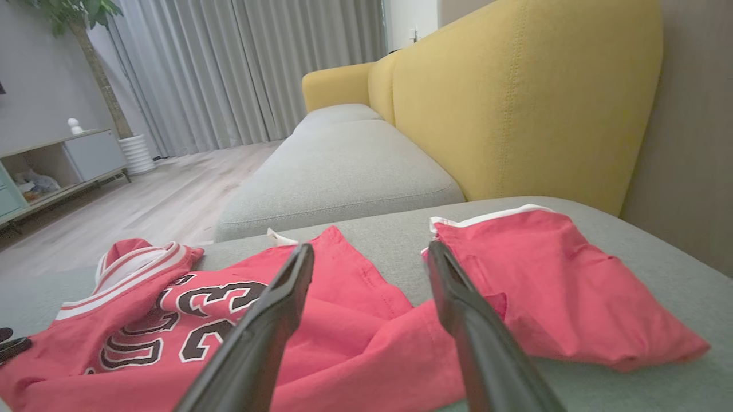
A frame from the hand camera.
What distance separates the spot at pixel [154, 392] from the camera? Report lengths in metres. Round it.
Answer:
0.18 metres
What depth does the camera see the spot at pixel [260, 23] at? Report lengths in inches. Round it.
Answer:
115 inches
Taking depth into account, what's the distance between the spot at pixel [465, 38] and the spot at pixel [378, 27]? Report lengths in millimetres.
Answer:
3017 millimetres
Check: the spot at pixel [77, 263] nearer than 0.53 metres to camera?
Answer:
nope
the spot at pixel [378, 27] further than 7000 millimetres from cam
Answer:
nope
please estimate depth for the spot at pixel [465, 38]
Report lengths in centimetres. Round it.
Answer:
59 centimetres
